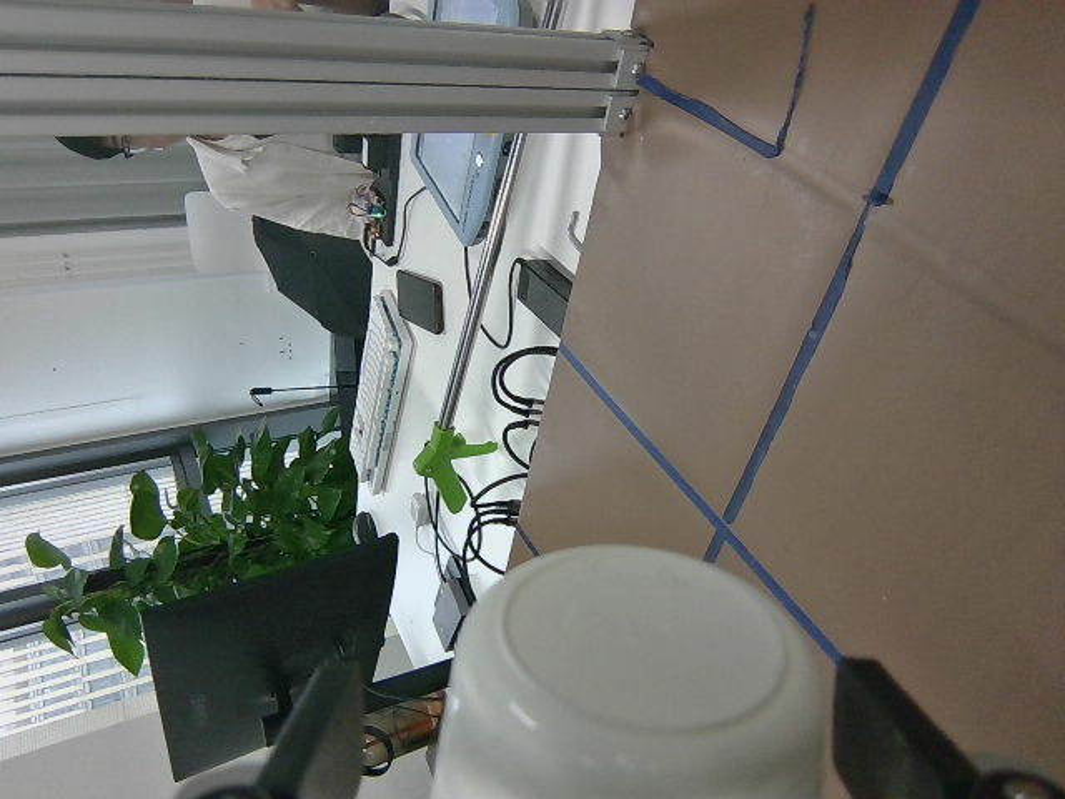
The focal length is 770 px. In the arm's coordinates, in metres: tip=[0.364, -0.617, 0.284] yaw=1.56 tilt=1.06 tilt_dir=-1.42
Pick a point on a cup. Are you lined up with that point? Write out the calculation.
Cup: pixel (641, 666)
Where the gripper would land, going straight down: right of the picture
Gap right in the picture ≈ 0.042 m (measured parallel to the ground, though from here the point appears left of the landing spot)
Gap up in the picture ≈ 0.032 m
Picture right, in the arm's axes = (cos(yaw), sin(yaw)) = (cos(1.56), sin(1.56)) = (0.011, 1.000)
Picture up, in the arm's axes = (-sin(yaw), cos(yaw)) = (-1.000, 0.011)
Move = gap right × picture right + gap up × picture up = 0.042 × (0.011, 1.000) + 0.032 × (-1.000, 0.011) = (-0.032, 0.042) m
Target = tip + move = (0.364, -0.617) + (-0.032, 0.042) = (0.332, -0.575) m
Length of the move = √((-0.032)² + 0.042²) = 0.053 m
Lined up (within 0.02 m)? 0.053 ≥ 0.02, so no
